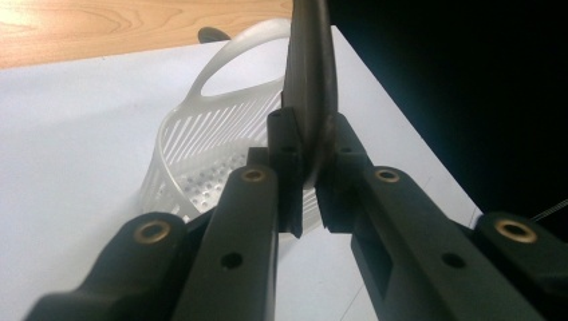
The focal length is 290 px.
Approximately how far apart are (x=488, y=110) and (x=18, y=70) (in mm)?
905

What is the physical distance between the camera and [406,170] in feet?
1.375

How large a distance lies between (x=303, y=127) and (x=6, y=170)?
0.194m

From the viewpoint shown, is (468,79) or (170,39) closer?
(170,39)

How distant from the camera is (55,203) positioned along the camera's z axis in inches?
7.08

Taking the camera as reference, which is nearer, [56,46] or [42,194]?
[42,194]

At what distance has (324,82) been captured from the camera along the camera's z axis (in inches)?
3.17

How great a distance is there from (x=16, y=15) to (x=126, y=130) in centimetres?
14.0

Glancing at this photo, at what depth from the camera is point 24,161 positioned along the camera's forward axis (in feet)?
0.596

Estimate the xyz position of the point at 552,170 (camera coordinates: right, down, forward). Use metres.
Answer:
(0.738, 0.027, 0.793)

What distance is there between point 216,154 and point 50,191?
0.116 meters

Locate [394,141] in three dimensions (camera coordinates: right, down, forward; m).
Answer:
(0.167, -0.030, 0.440)

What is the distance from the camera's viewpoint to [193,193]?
9.06 inches

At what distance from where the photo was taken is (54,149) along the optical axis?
0.634 ft

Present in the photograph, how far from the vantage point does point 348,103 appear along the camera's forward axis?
0.421 meters

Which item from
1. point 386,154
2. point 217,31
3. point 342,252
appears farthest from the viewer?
point 386,154

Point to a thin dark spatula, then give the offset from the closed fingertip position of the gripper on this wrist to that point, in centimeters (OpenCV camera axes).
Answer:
[308,80], offset (0.2, -1.8, -2.5)

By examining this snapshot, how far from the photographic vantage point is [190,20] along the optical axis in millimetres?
353
